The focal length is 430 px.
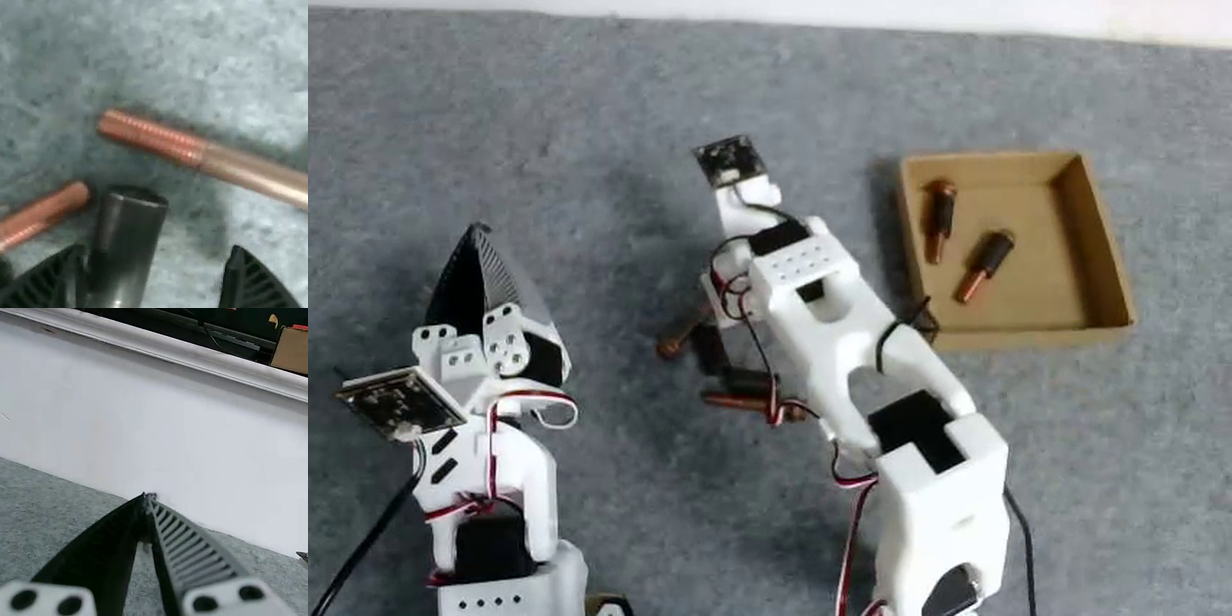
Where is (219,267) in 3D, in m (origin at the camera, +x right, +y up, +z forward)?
(0.019, -0.033, 0.128)

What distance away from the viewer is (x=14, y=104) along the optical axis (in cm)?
12.1

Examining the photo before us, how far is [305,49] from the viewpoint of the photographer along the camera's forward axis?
0.407 feet

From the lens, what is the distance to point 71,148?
0.12m

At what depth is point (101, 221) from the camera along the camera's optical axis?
0.11 meters

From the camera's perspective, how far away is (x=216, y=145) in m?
0.12

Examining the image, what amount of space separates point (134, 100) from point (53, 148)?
27mm

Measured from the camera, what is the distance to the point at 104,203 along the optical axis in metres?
0.11

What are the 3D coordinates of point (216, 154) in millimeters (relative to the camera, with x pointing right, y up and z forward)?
(17, 0, 118)

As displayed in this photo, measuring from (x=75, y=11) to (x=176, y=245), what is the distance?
0.07 metres

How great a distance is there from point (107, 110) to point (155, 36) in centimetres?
2.4

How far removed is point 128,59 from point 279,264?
0.240ft

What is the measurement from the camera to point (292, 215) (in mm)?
128

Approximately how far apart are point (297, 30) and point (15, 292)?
3.93 inches

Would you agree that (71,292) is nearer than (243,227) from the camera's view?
Yes

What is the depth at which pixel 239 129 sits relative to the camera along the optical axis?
12.5cm

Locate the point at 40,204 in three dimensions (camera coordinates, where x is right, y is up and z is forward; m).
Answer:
(-0.031, -0.014, 0.117)

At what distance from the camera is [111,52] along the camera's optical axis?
0.398 feet

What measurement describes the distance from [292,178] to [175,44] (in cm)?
4.8
